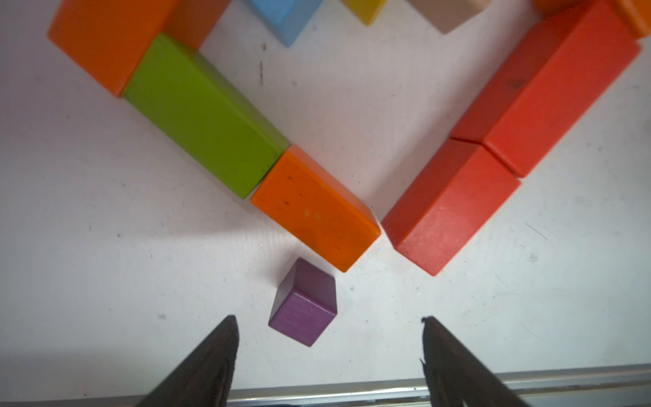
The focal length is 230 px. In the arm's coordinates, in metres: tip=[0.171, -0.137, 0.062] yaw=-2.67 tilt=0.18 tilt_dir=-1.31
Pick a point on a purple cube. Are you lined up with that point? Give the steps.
Purple cube: pixel (303, 310)
Where the gripper would land: (323, 255)
Offset right in the picture ≈ -0.012 m
Offset up in the picture ≈ -0.014 m
Picture right, in the arm's axes = (cos(yaw), sin(yaw)) = (cos(-2.67), sin(-2.67)) = (-0.891, -0.454)
Picture up, in the arm's axes = (-sin(yaw), cos(yaw)) = (0.454, -0.891)
Move = offset right × picture right + offset up × picture up = -0.012 × (-0.891, -0.454) + (-0.014) × (0.454, -0.891) = (0.004, 0.018) m
Target = tip + move = (0.171, -0.137) + (0.004, 0.018) = (0.175, -0.119) m
Length of the move = √(0.004² + 0.018²) = 0.018 m
Lined up (within 0.02 m)? 0.018 < 0.02, so yes
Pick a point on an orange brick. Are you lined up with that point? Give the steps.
Orange brick: pixel (299, 194)
Where the gripper would land: (323, 255)
Offset right in the picture ≈ -0.012 m
Offset up in the picture ≈ 0.047 m
Picture right, in the arm's axes = (cos(yaw), sin(yaw)) = (cos(-2.67), sin(-2.67)) = (-0.891, -0.454)
Picture up, in the arm's axes = (-sin(yaw), cos(yaw)) = (0.454, -0.891)
Move = offset right × picture right + offset up × picture up = -0.012 × (-0.891, -0.454) + 0.047 × (0.454, -0.891) = (0.032, -0.036) m
Target = tip + move = (0.171, -0.137) + (0.032, -0.036) = (0.203, -0.173) m
Length of the move = √(0.032² + (-0.036)²) = 0.048 m
Lined up (within 0.02 m)? 0.048 ≥ 0.02, so no
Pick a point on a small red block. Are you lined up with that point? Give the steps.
Small red block: pixel (464, 184)
Where the gripper would land: (323, 255)
Offset right in the picture ≈ 0.066 m
Offset up in the picture ≈ 0.050 m
Picture right, in the arm's axes = (cos(yaw), sin(yaw)) = (cos(-2.67), sin(-2.67)) = (-0.891, -0.454)
Picture up, in the arm's axes = (-sin(yaw), cos(yaw)) = (0.454, -0.891)
Move = offset right × picture right + offset up × picture up = 0.066 × (-0.891, -0.454) + 0.050 × (0.454, -0.891) = (-0.036, -0.075) m
Target = tip + move = (0.171, -0.137) + (-0.036, -0.075) = (0.135, -0.212) m
Length of the move = √((-0.036)² + (-0.075)²) = 0.083 m
Lined up (within 0.02 m)? 0.083 ≥ 0.02, so no
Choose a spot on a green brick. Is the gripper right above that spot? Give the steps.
Green brick: pixel (177, 89)
Where the gripper would land: (323, 255)
Offset right in the picture ≈ -0.058 m
Offset up in the picture ≈ 0.089 m
Picture right, in the arm's axes = (cos(yaw), sin(yaw)) = (cos(-2.67), sin(-2.67)) = (-0.891, -0.454)
Picture up, in the arm's axes = (-sin(yaw), cos(yaw)) = (0.454, -0.891)
Move = offset right × picture right + offset up × picture up = -0.058 × (-0.891, -0.454) + 0.089 × (0.454, -0.891) = (0.092, -0.053) m
Target = tip + move = (0.171, -0.137) + (0.092, -0.053) = (0.263, -0.190) m
Length of the move = √(0.092² + (-0.053)²) = 0.106 m
Lined up (within 0.02 m)? 0.106 ≥ 0.02, so no
